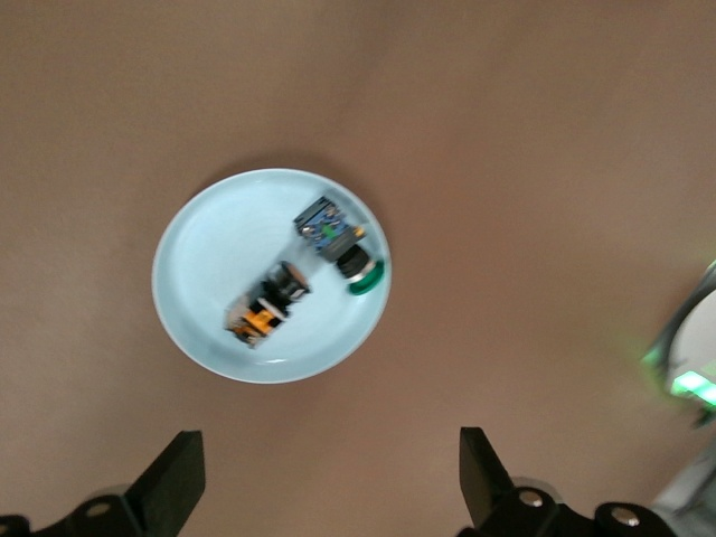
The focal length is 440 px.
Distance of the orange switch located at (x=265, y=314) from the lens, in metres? About 0.331 m
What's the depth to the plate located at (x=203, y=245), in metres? About 0.337 m
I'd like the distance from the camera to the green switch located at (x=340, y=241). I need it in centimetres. About 33.5 cm
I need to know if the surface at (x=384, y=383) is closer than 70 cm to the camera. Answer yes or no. Yes
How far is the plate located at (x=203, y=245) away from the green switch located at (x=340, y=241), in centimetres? About 10.8 cm
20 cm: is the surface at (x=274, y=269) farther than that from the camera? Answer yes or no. Yes
